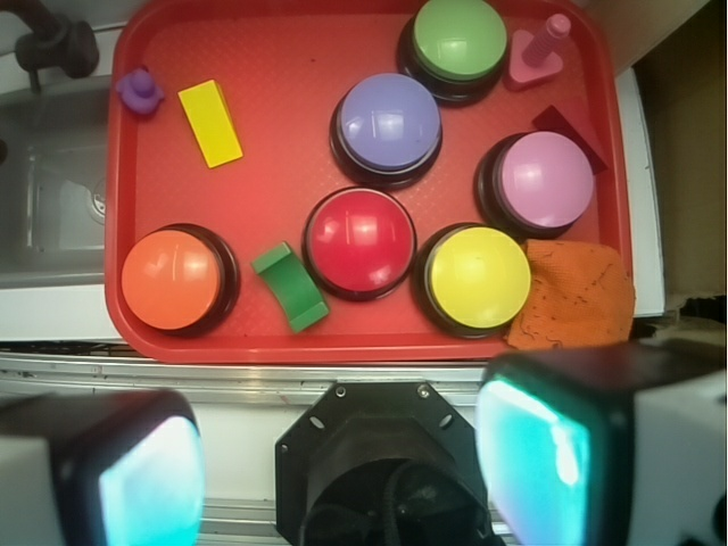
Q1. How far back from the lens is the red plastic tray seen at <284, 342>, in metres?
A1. Roughly 0.286 metres

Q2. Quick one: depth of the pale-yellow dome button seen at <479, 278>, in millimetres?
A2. Roughly 260 millimetres

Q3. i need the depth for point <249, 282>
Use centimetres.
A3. Roughly 29.2 centimetres

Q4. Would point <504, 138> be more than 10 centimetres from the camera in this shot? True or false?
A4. True

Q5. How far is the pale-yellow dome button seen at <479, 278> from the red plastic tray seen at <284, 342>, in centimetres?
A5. Roughly 15.0 centimetres

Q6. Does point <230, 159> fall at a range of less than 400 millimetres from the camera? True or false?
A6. True

